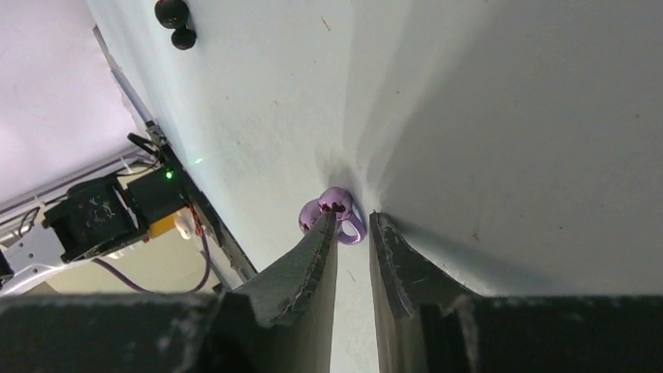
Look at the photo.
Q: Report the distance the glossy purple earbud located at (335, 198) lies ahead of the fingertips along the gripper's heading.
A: Approx. 1.0 cm.
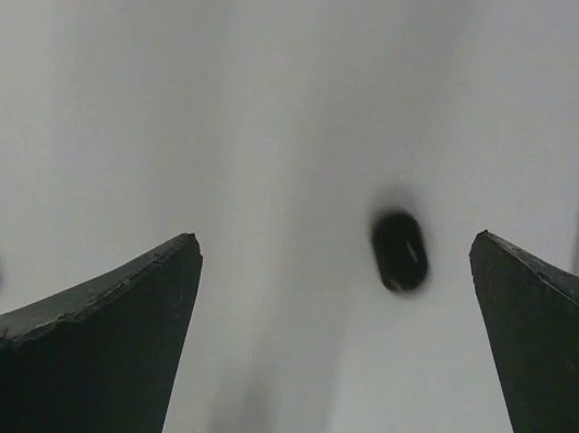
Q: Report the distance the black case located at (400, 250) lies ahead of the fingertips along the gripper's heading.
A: Approx. 10.4 cm.
